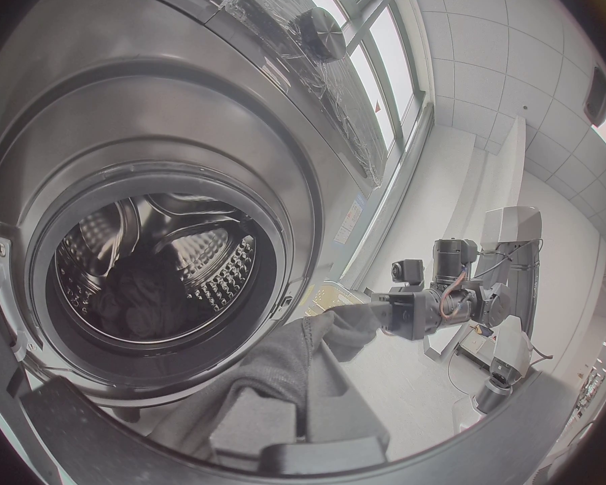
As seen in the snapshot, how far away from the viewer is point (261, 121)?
130 millimetres

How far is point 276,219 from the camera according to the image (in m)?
0.20

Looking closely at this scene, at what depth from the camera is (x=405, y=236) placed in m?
2.04

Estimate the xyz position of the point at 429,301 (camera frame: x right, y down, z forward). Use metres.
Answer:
(0.156, 0.072, 0.182)

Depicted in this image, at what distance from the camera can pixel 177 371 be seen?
201mm

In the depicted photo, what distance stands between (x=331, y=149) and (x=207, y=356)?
37.8 cm

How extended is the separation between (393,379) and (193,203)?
1381 mm

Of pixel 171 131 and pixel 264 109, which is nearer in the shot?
pixel 171 131

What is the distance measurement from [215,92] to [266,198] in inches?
4.35

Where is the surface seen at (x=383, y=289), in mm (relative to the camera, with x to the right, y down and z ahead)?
(1061, 621, 2169)

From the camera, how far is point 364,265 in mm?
2054

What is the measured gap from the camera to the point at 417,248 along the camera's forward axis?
197.2cm

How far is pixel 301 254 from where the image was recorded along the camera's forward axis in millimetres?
285

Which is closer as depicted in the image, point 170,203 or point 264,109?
point 264,109

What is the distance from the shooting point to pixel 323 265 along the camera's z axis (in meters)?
0.35

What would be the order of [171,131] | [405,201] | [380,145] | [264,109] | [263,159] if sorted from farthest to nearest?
1. [405,201]
2. [380,145]
3. [263,159]
4. [264,109]
5. [171,131]

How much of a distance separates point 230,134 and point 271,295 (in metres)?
0.23

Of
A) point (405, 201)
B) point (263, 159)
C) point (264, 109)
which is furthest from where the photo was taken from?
point (405, 201)

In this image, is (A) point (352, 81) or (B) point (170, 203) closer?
(A) point (352, 81)

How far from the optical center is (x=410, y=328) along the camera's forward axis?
15.1 centimetres

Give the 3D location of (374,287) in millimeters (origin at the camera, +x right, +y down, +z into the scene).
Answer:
(960, 609, 2219)

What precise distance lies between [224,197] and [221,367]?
1.041ft

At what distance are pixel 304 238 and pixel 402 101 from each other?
226.1cm
